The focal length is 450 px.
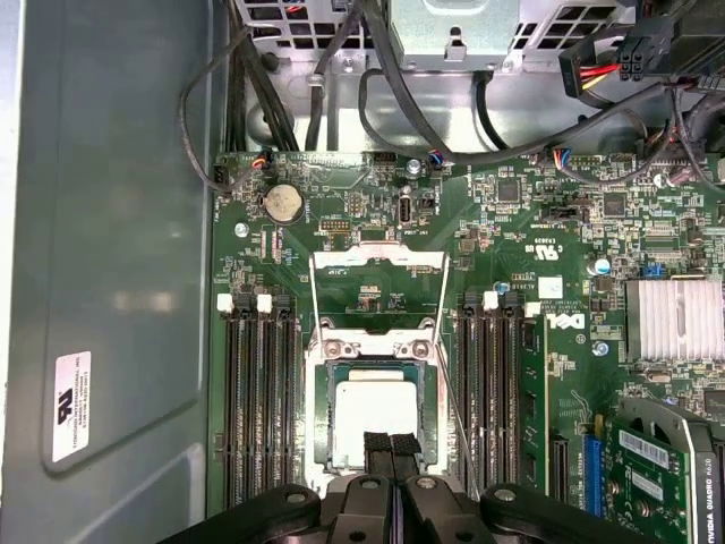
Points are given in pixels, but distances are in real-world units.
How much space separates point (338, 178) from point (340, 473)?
0.157 meters

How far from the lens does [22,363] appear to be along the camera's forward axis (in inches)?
4.53

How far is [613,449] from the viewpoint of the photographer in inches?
8.40

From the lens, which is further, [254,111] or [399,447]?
[254,111]

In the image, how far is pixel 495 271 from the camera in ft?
0.795

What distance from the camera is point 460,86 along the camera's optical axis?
261 millimetres

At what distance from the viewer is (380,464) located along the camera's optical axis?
0.130 m

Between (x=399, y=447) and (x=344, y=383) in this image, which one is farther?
(x=344, y=383)

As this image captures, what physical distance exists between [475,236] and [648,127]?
0.118 meters

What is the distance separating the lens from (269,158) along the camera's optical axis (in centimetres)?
23.3

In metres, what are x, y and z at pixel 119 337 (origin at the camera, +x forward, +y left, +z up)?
(0.161, 0.088, -0.021)

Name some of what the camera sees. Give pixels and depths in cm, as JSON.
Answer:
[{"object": "cover", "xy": [380, 253], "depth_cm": 24.2}, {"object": "cpu", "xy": [373, 418], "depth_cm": 23.1}]

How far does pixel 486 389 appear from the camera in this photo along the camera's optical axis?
23.6 cm

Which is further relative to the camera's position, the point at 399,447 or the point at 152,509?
the point at 152,509

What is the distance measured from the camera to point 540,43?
24.9cm

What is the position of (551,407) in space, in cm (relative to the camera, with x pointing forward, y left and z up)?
(23.8, -10.1, -6.9)

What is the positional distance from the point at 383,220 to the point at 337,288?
45 millimetres
